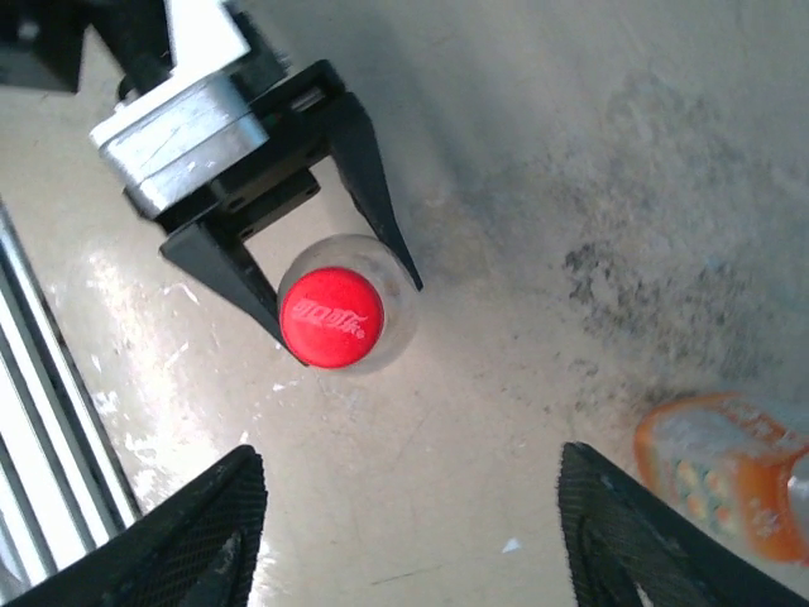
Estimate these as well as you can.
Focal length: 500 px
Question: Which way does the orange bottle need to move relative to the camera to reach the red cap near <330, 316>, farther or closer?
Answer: closer

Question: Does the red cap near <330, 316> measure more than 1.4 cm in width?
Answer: yes

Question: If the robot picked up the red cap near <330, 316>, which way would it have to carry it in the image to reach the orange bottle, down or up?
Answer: down

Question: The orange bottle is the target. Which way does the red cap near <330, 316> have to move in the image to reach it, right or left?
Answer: right

